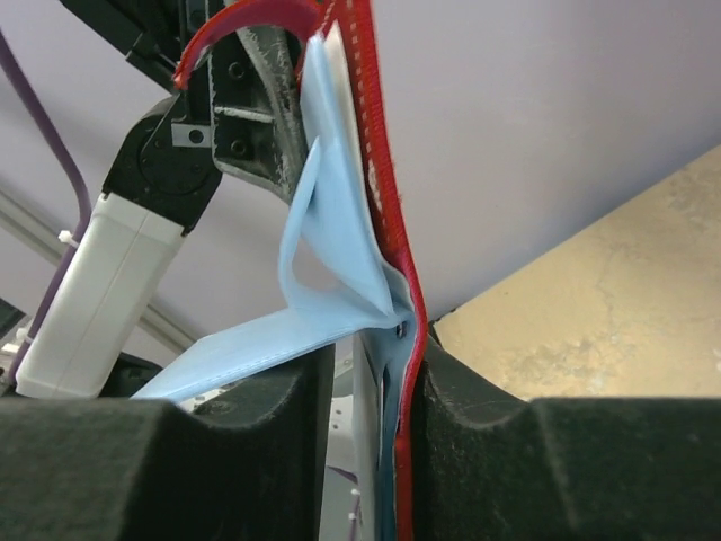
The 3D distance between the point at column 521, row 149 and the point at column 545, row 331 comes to 26.1 centimetres.
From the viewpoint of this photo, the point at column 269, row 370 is 9.8 centimetres away.
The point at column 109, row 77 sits 49.9 centimetres from the camera.
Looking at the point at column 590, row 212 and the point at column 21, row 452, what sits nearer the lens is the point at column 21, row 452.
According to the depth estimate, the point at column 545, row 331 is 59.4 centimetres from the camera.
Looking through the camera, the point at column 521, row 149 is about 63.2 centimetres away.
